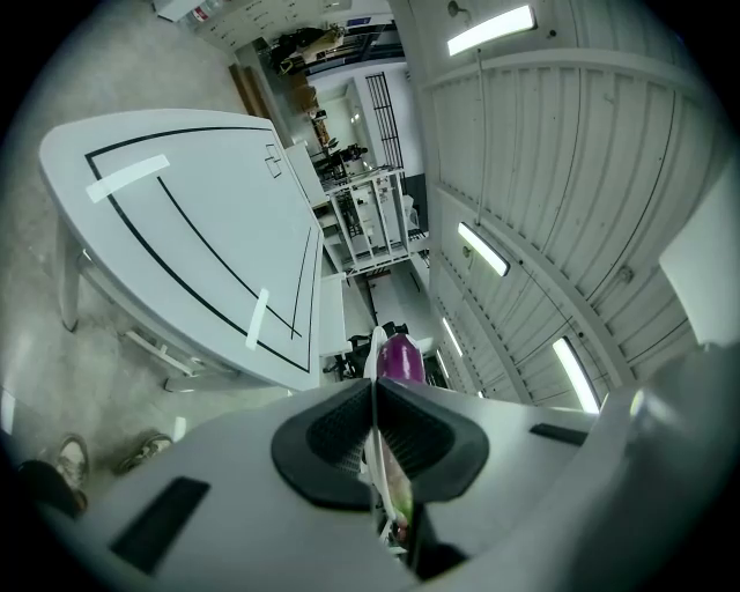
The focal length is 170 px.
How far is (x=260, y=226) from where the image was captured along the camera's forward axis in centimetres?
23.7

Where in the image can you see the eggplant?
(401, 356)

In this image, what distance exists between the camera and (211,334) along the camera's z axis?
0.403 feet

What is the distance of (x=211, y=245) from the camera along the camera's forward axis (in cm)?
14.0

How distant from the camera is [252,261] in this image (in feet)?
0.673

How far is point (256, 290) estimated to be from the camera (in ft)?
0.660

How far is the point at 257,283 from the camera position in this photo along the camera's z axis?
206mm

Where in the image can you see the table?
(172, 220)

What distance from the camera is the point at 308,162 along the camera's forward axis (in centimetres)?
46.8
